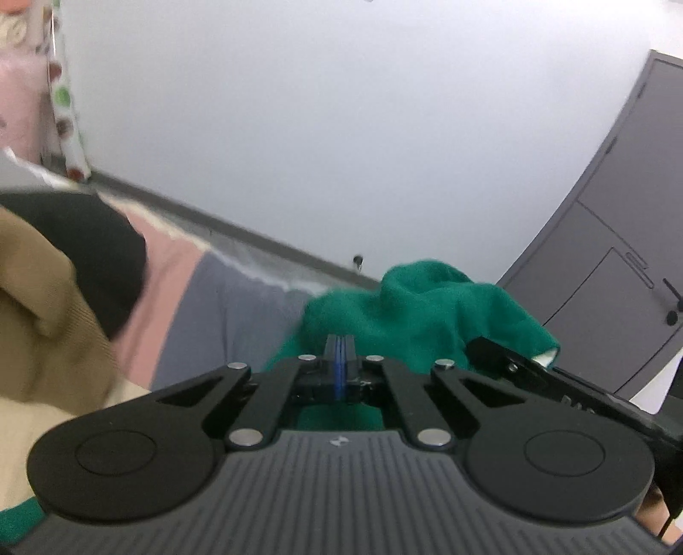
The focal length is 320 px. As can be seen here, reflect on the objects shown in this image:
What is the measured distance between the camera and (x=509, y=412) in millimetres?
64

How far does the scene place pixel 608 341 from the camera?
3.107 feet

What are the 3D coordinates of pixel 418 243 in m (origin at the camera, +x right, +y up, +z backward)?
(0.331, 0.155, -1.358)

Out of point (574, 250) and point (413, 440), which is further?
point (574, 250)

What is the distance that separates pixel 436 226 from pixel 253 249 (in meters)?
0.789

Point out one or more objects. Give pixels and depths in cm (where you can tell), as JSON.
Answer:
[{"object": "bed cover", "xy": [222, 308], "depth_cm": 27.4}, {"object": "green garment", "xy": [427, 308]}]

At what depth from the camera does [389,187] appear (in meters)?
1.171

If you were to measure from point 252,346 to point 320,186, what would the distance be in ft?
3.195

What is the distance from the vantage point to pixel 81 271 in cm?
15.7

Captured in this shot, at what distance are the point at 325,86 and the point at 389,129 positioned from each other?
27.2cm

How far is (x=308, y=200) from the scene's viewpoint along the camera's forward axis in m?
1.184

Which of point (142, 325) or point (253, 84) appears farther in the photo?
point (253, 84)

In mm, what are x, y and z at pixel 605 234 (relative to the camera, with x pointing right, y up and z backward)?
(1167, 199, -1039)

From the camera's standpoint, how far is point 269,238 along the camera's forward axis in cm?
128.8

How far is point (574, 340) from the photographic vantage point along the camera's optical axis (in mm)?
1099

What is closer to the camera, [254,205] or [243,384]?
[243,384]

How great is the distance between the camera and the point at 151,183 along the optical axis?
105.9 cm

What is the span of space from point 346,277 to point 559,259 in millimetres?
1042
